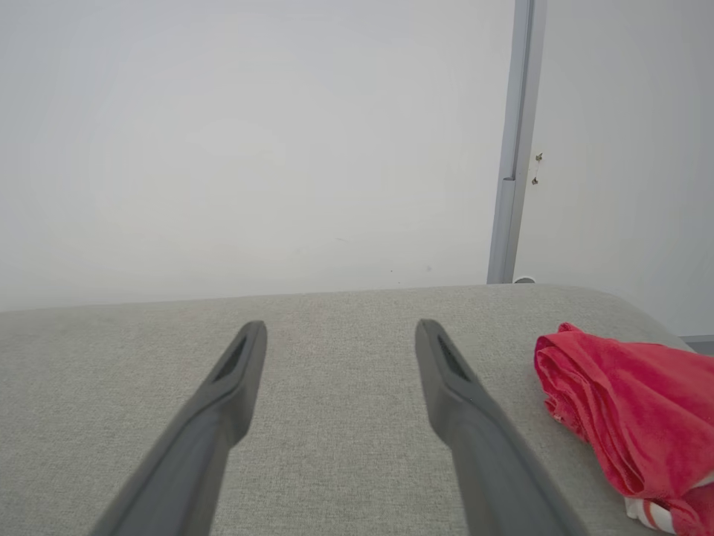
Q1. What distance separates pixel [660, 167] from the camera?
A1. I'd say 63.6 centimetres.

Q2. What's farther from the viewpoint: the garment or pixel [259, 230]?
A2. The more distant is pixel [259, 230].

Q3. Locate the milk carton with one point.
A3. This image doesn't seem to have a milk carton in it.

